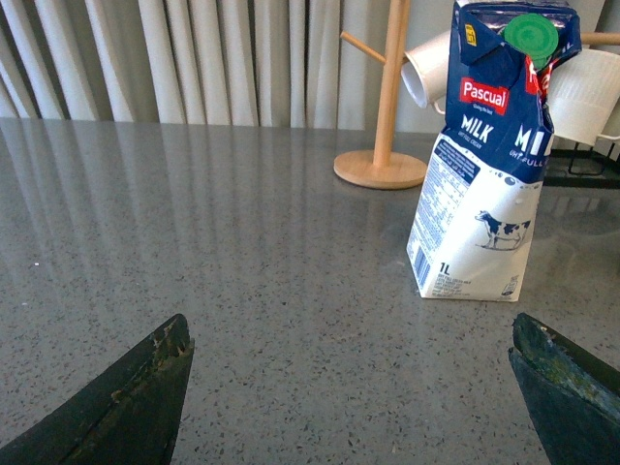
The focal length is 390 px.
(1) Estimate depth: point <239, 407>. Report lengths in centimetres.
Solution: The camera is 20.3 centimetres from point <239, 407>.
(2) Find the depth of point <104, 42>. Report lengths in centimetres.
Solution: 64.9 centimetres.
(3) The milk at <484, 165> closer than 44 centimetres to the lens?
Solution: yes
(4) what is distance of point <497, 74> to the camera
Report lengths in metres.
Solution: Close to 0.224 metres.
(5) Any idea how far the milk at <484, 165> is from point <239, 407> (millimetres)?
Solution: About 202 millimetres apart.
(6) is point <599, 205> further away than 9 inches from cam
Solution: yes
